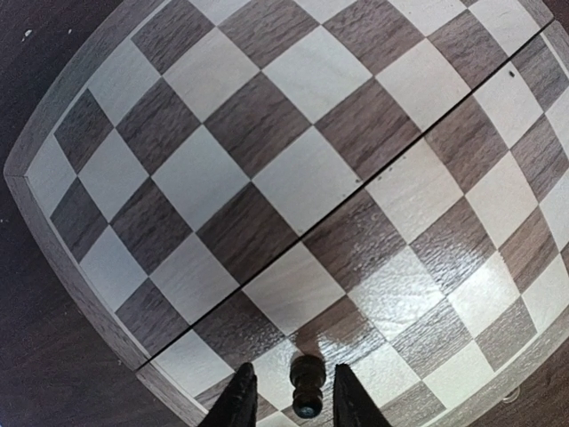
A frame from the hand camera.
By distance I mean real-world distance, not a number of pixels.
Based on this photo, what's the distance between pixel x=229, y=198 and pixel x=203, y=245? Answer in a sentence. In the real scene, pixel x=229, y=198 and pixel x=203, y=245 are separated by 2.1cm, point to point.
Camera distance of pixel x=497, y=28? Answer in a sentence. Along the camera's viewing axis, pixel x=497, y=28 is 9.3cm out.
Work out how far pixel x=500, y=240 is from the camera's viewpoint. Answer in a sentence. The distance from the camera to pixel x=500, y=240 is 10.7cm.
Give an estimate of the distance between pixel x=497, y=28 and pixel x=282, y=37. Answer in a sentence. Measured in 3D, the distance from pixel x=497, y=28 to pixel x=282, y=37 is 9.8cm.
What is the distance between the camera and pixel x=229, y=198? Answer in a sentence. The distance between the lens and pixel x=229, y=198 is 11.1cm.
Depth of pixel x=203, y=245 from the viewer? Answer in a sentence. From where the picture was taken, pixel x=203, y=245 is about 11.4cm away.
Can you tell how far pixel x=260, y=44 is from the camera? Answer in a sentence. Looking through the camera, pixel x=260, y=44 is about 10.3cm away.
